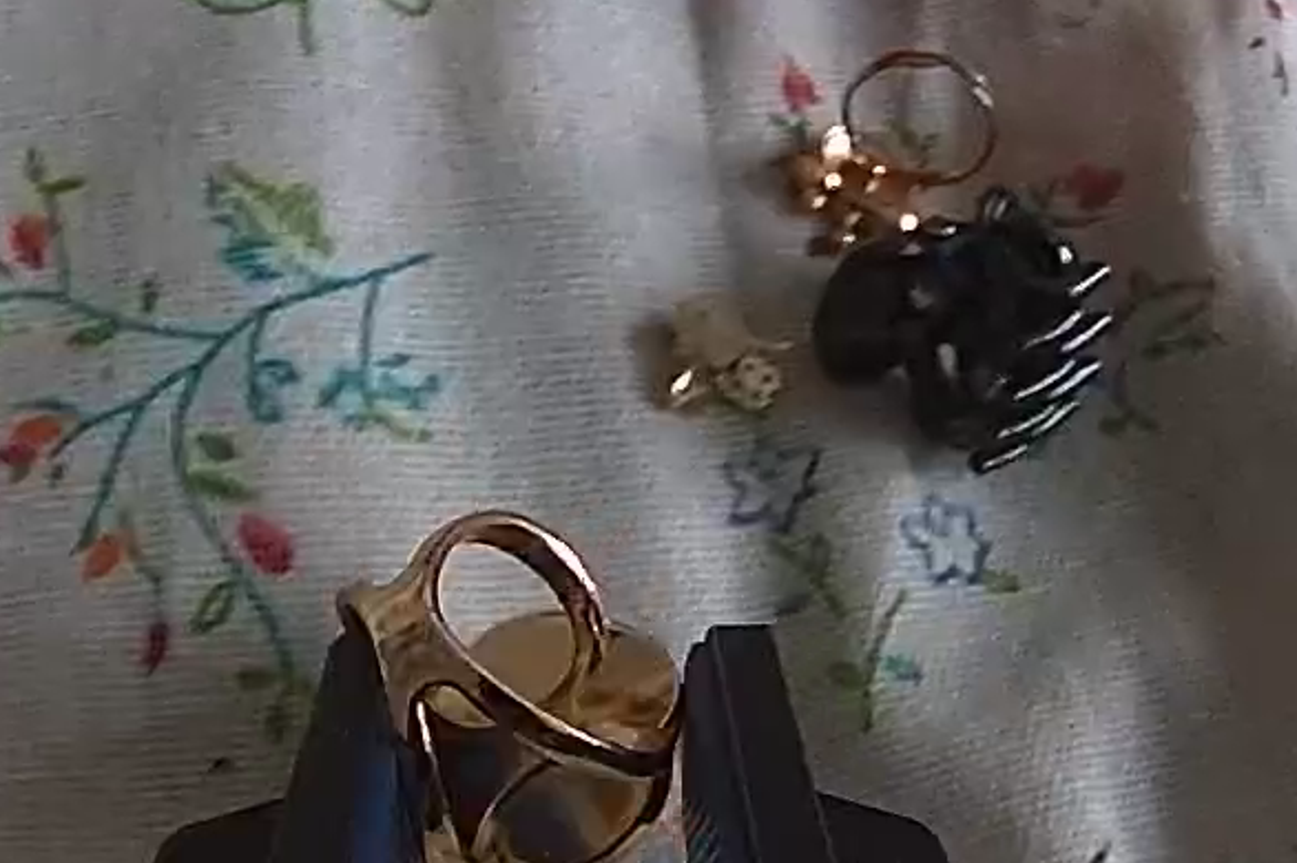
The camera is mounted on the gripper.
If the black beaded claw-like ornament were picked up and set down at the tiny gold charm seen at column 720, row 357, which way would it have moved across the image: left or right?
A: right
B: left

B: left

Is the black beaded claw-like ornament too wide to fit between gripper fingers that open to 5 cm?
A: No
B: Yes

A: No

